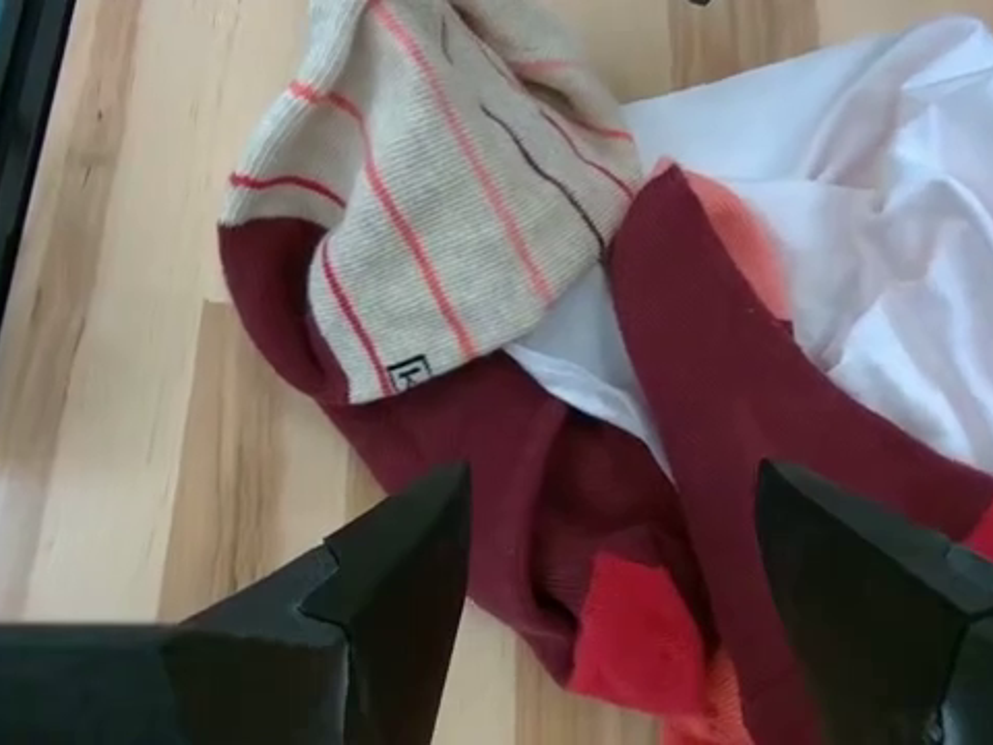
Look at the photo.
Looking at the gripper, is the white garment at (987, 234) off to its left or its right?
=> right
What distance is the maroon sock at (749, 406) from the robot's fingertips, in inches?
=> around 2.0 inches
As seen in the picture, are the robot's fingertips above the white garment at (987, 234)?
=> no
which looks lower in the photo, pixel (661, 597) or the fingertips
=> pixel (661, 597)
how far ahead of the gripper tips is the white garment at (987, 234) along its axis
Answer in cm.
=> around 4.2 centimetres
